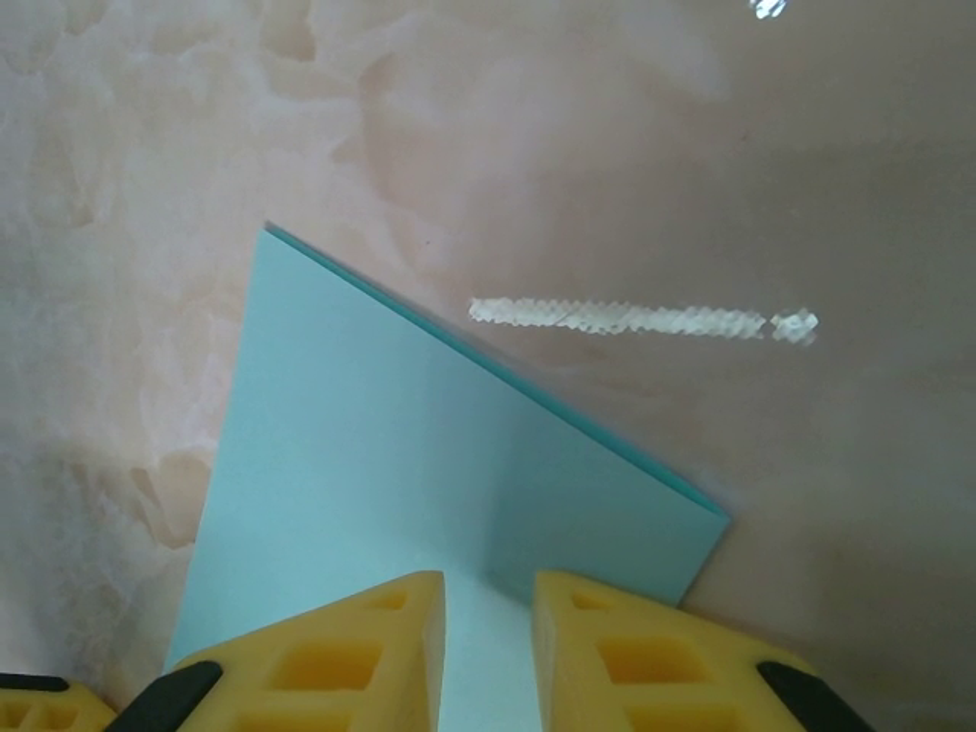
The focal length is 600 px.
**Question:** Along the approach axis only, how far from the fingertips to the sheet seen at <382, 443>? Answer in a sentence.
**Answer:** Along where the gripper points, the separation between its tips and the sheet seen at <382, 443> is 2.3cm.

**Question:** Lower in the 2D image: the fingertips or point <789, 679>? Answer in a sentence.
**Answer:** Point <789, 679> is lower in the 2D image.

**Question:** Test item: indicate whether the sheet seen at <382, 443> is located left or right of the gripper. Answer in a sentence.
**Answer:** Compared with the jaws, the sheet seen at <382, 443> is off to the left.

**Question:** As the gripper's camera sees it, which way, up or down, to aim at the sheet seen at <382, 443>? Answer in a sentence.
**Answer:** To be aimed dead at the sheet seen at <382, 443>, I should move in my camera view up.

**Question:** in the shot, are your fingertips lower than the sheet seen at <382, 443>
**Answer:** Yes.

